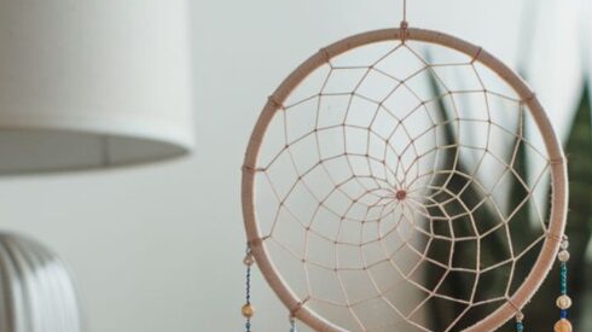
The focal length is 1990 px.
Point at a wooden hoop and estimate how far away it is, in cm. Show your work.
Location: (549, 236)
Edges: (263, 106), (544, 279)
Apparent size = sqrt((544 - 263)^2 + (279 - 106)^2) = 330 px
Real size: about 16.3 cm
Depth = focal length * real size / apparent size = 1990 * 16.3 / 330 = 98.3 cm
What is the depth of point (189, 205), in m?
1.535
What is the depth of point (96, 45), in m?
1.140
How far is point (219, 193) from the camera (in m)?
1.554
